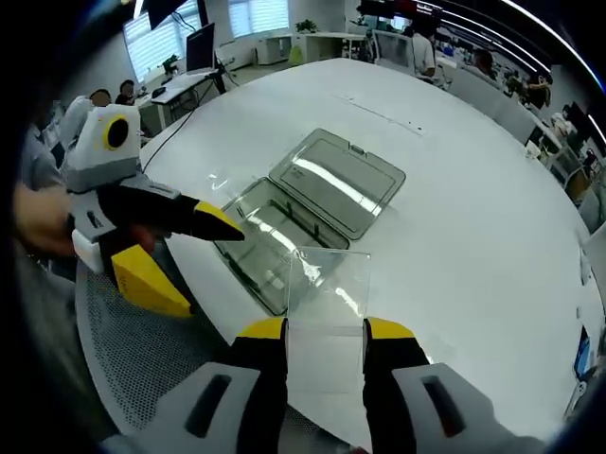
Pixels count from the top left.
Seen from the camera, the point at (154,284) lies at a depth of 65 mm.
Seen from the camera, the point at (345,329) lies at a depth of 105 mm.
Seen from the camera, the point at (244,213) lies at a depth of 292 mm.
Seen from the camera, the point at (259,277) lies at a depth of 252 mm.
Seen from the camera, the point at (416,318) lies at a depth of 221 mm.
